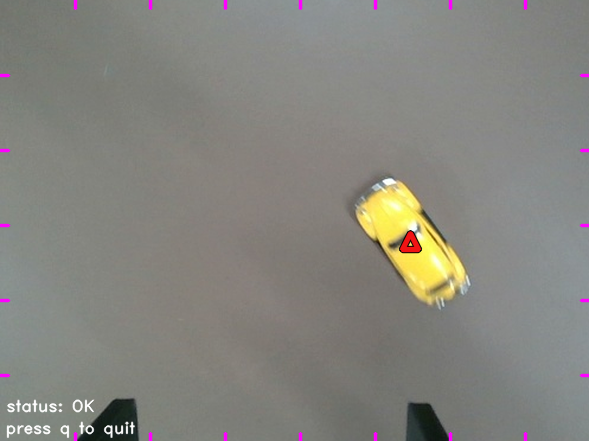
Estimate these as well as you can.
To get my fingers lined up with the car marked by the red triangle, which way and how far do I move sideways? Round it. right by 4 in
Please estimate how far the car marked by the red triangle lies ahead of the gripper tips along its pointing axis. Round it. roughly 7 in
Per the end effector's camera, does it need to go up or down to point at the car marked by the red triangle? up
